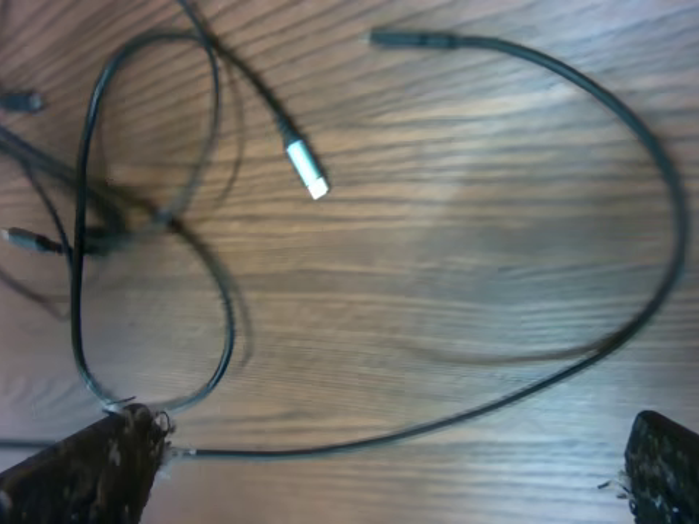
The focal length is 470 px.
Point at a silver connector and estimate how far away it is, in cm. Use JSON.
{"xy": [296, 150], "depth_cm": 23.3}
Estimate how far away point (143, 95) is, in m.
0.26
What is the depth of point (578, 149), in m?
0.19
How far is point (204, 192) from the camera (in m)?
0.27
